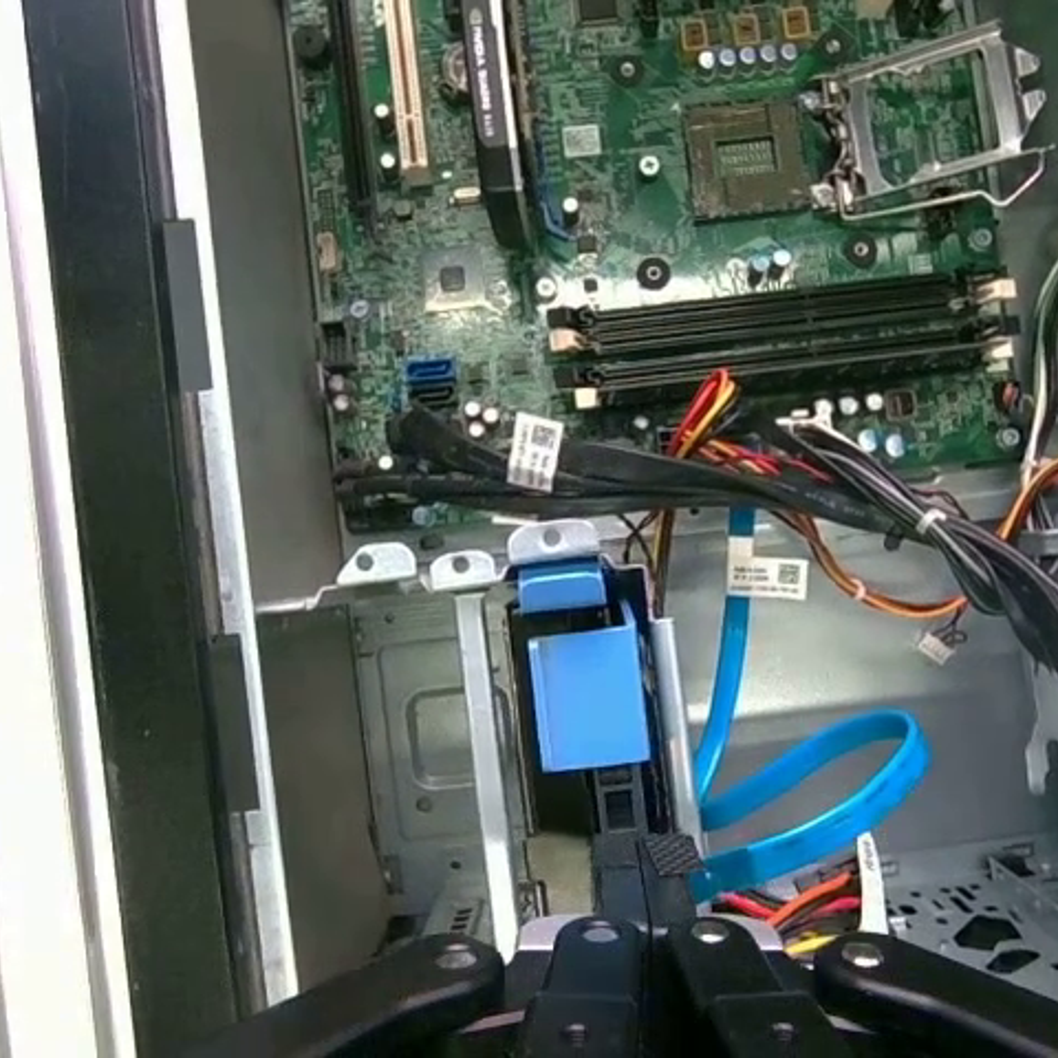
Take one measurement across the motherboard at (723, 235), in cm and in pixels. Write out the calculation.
Actual size ≈ 24.3 cm
Edge pixels: (309, 235), (995, 235)
Size in the image = 995 - 309 = 686 px
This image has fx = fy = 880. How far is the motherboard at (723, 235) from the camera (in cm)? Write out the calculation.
Distance = focal length · actual size / size in the image = 880 · 24.3 / 686 = 31.2 cm
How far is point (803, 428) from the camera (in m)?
0.282
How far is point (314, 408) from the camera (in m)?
0.284
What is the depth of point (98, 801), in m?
0.325
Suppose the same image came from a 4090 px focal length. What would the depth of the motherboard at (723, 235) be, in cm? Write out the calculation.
Distance = focal length · actual size / size in the image = 4090 · 24.3 / 686 = 144.9 cm
